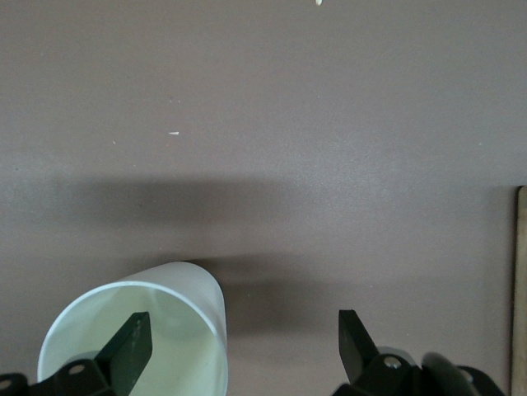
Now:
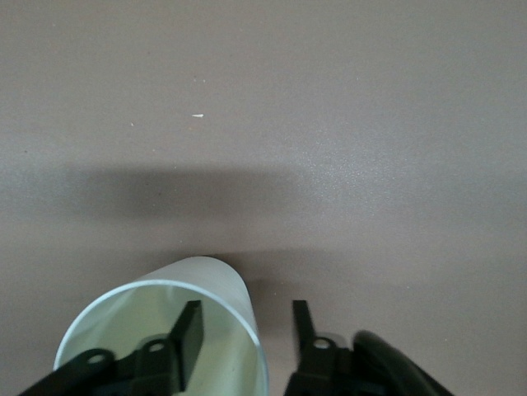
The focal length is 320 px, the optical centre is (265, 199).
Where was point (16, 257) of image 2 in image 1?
[8, 267]
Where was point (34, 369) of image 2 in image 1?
[26, 371]
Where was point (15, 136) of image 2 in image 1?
[6, 155]
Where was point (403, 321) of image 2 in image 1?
[368, 317]
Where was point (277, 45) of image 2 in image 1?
[244, 68]
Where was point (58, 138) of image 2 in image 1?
[47, 156]
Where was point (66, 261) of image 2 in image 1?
[55, 269]
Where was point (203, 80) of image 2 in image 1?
[178, 100]
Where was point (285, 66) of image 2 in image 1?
[252, 86]
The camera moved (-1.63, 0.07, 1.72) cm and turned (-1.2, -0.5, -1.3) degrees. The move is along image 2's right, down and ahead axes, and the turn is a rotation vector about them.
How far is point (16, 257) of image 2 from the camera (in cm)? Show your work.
Same point in image 1: (8, 267)
Lens distortion: small
Corrected for the turn = (8, 267) rotated by (1.2, 0.5, 1.3) degrees = (12, 254)
Parallax in x = 12 - 16 = -4 px, too small to triangulate
Depth ≈ 18.8 cm
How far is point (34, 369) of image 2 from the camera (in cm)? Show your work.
Same point in image 1: (26, 371)
Lens distortion: small
Corrected for the turn = (26, 371) rotated by (1.2, 0.5, 1.3) degrees = (29, 356)
Parallax in y = 356 - 369 = -13 px
Pixels from centre = 356 - 199 = 157 px
Depth = (focal length × move down - pixels from centre × move ahead) / parallax = (320 × 0.07 - 157 × 1.72) / (-13) = (22.4 - 270.04) / (-13) = -247.64 / (-13) = 19.0 cm
